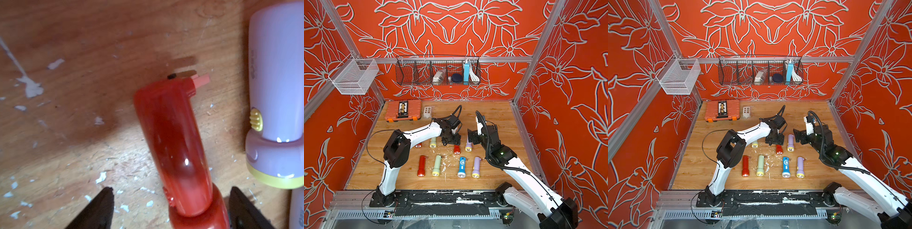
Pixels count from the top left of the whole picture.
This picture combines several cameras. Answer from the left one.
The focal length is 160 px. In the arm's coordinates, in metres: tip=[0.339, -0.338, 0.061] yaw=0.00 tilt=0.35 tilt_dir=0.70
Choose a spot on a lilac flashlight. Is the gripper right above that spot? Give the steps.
Lilac flashlight: pixel (279, 86)
Spot straight below the gripper: (167, 185)
Error right in the image ~ 0.085 m
Error up in the image ~ 0.057 m
Image right, in the arm's axes = (cos(yaw), sin(yaw)) = (cos(0.00), sin(0.00)) = (1.000, 0.000)
Image up, in the arm's axes = (-sin(yaw), cos(yaw)) = (0.000, 1.000)
Move = error right * image right + error up * image up = 0.085 * (1.000, 0.000) + 0.057 * (0.000, 1.000) = (0.085, 0.057) m
Target = tip + move = (0.339, -0.338) + (0.085, 0.057) = (0.424, -0.281) m
Distance to move = sqrt(0.085**2 + 0.057**2) = 0.102 m
Lined up (within 0.02 m)? 0.102 >= 0.02, so no
